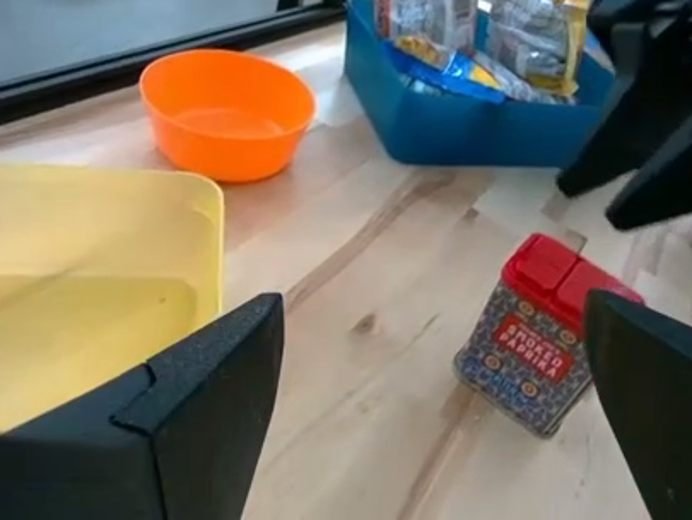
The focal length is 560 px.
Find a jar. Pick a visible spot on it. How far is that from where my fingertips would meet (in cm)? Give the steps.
Where the fingertips would meet: at (437, 314), depth ≈ 11.0 cm
Jar: at (533, 337), depth ≈ 26.6 cm
Forward = object depth − fingertip depth = 26.6 − 11.0 = 15.6 cm
Right of the fingertips ≈ 6.1 cm
Down from the fingertips ≈ 3.9 cm
Straight-line distance = √(forward² + right² + down²) = √(15.6² + 6.1² + 3.9²) = 17.2 cm
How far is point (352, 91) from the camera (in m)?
0.527
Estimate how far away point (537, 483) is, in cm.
26.8
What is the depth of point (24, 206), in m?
0.260
